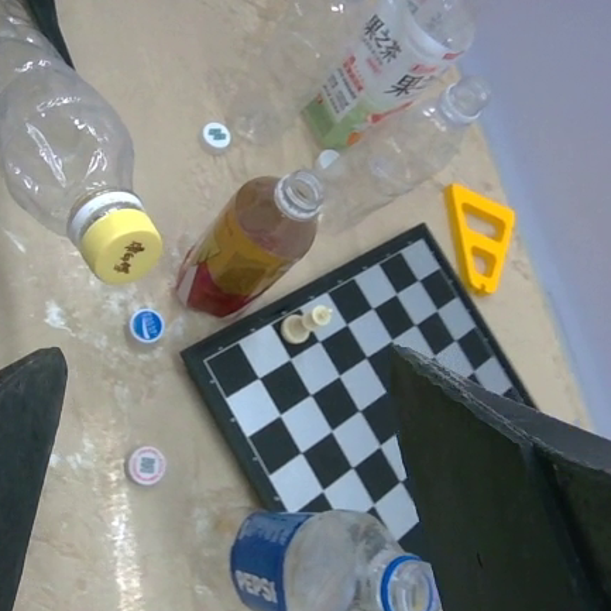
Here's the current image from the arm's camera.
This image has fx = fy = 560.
A snug case is made for the bottle at (64, 147) and another for the white cap at (144, 467). Which case should the gripper reach for to store the bottle at (64, 147), the bigger box or the smaller box?
Answer: the bigger box
Is it false that the white cap at (144, 467) is bigger than the bottle at (64, 147) in real life?
Answer: yes
